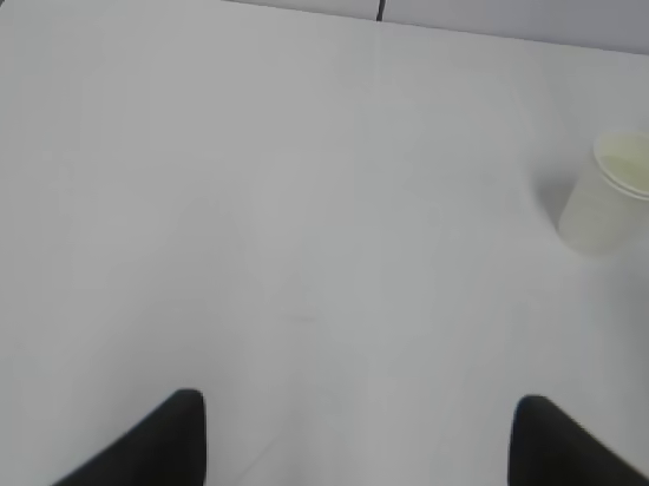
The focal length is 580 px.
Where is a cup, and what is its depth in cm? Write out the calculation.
Location: (633, 173)
Edges: (586, 164), (642, 220)
Size in pixels = sqrt((642 - 586)^2 + (220 - 164)^2) = 79 px
Physical size ≈ 5.7 cm
Depth = focal length * physical size / size in pixels = 580 * 5.7 / 79 = 41.8 cm
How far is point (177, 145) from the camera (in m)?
0.489
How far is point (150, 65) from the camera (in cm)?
55.2
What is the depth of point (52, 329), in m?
0.365
